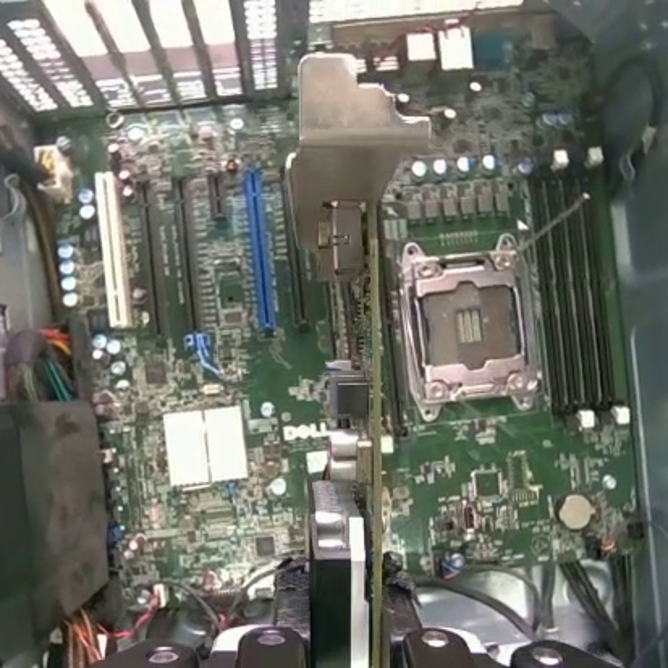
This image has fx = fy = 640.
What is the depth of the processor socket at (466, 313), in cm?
37.1
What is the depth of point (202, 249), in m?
0.37
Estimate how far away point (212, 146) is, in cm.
36.6
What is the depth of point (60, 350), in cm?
33.4
